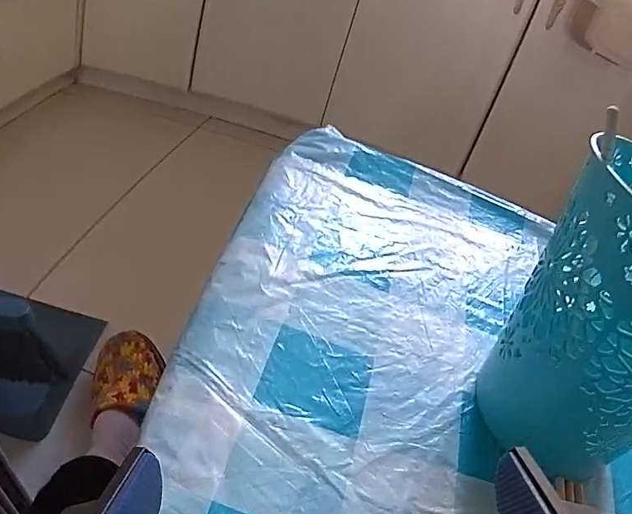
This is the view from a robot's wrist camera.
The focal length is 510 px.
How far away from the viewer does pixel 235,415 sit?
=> I'd say 23.0 centimetres.
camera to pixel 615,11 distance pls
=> I'd estimate 79.4 centimetres.
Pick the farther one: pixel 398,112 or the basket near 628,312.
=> Probably pixel 398,112.
